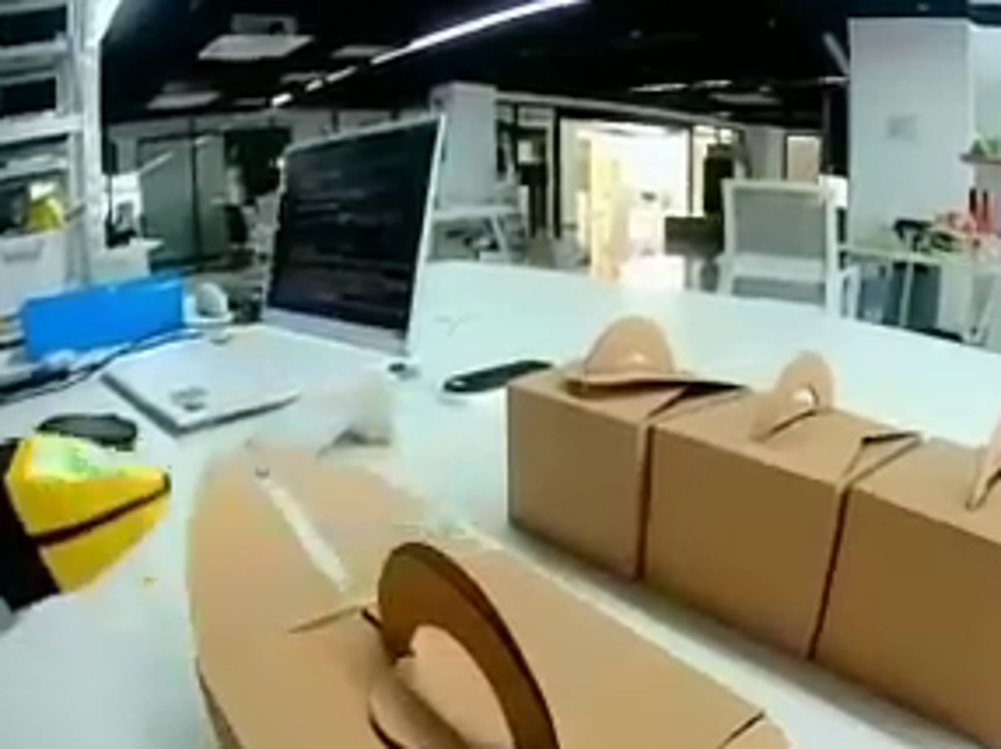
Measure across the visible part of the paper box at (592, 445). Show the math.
Real span: about 12.7 cm
Opposite edges: (546, 536), (654, 324)
Span in pixels = sqrt((654 - 546)^2 + (536 - 324)^2) = 238 px
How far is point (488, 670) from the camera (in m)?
0.133
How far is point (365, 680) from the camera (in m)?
0.157
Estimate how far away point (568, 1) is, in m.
4.271
